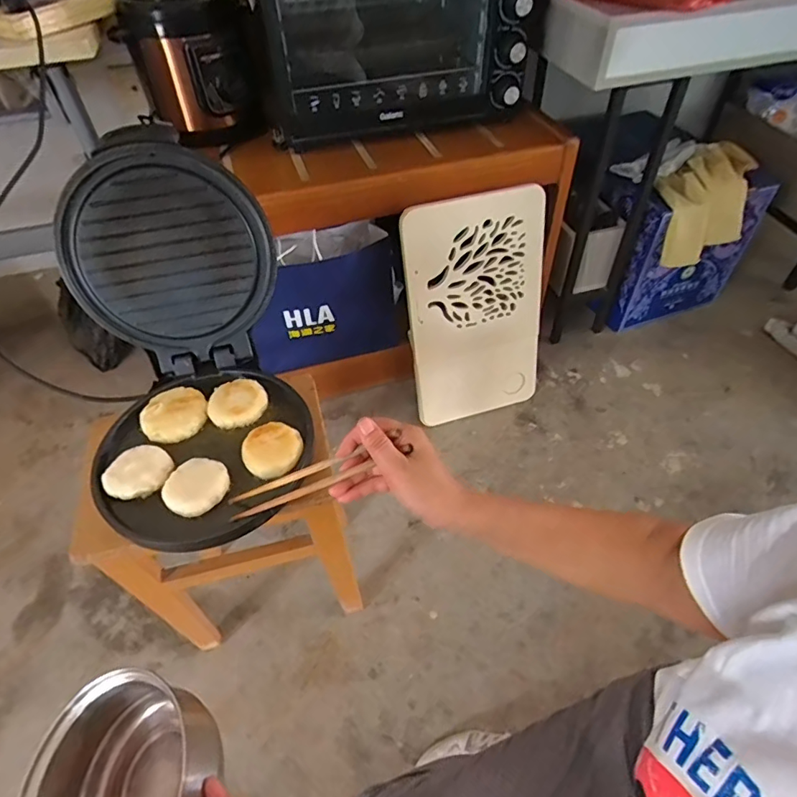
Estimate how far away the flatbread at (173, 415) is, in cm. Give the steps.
Opposite edges: (139, 416), (207, 416)
Real size ~ 8.6 cm
Apparent size = 207 - 139 = 68 px
Focal length ~ 500 px
Depth = focal length * real size / apparent size = 500 * 8.6 / 68 = 63.2 cm
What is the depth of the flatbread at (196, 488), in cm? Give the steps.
Opposite edges: (161, 487), (229, 487)
Real size ~ 7.6 cm
Apparent size = 229 - 161 = 68 px
Depth = focal length * real size / apparent size = 500 * 7.6 / 68 = 55.9 cm
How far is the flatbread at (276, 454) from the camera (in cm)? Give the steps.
Opposite edges: (241, 449), (303, 449)
Real size ~ 7.4 cm
Apparent size = 303 - 241 = 62 px
Depth = focal length * real size / apparent size = 500 * 7.4 / 62 = 59.7 cm
